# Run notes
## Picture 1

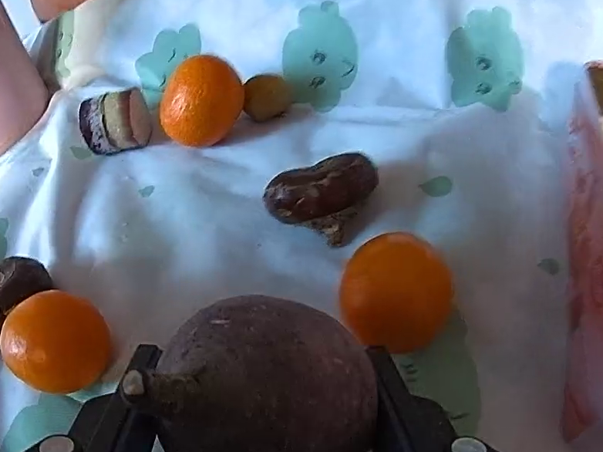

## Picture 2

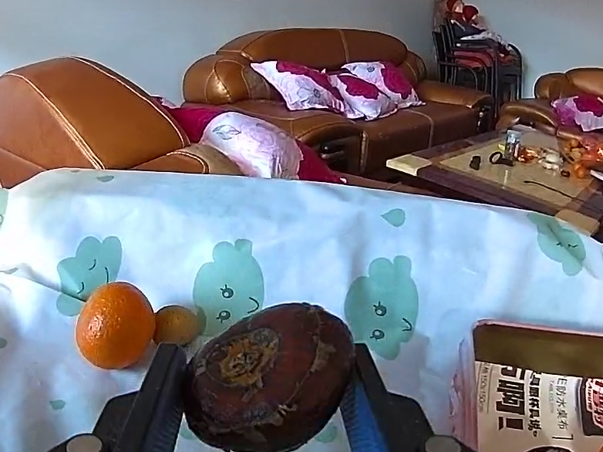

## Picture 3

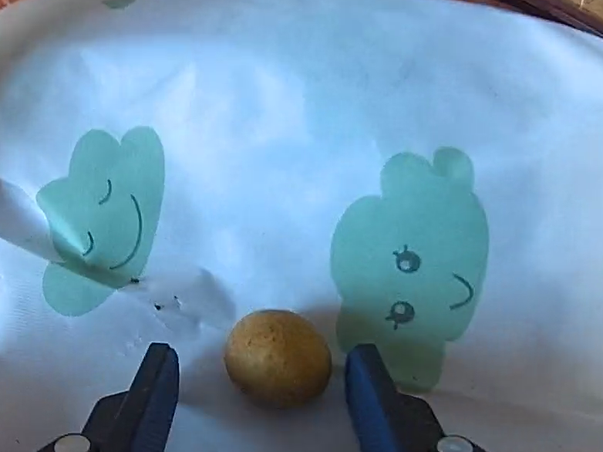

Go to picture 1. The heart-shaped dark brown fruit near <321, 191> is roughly three centimetres across.
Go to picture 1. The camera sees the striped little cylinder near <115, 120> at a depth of twenty-three centimetres.
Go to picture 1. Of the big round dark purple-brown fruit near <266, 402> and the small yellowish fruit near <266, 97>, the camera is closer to the big round dark purple-brown fruit.
